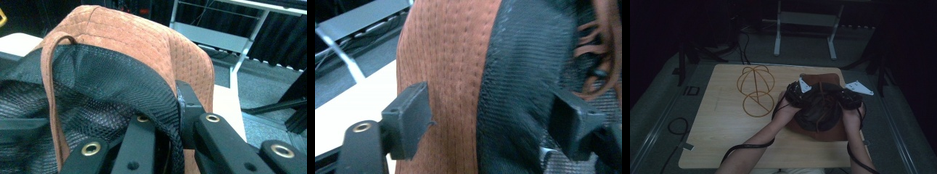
**What's the depth to the surface at (83, 67), in cm? Answer in JSON.**
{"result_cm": 9}

**What's the depth to the suede brim at (144, 40), in cm? Answer in JSON.**
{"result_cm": 12}

**What's the depth to the surface at (179, 53), in cm? Answer in JSON.**
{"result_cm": 16}

**What's the depth to the surface at (61, 59), in cm? Answer in JSON.**
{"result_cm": 9}

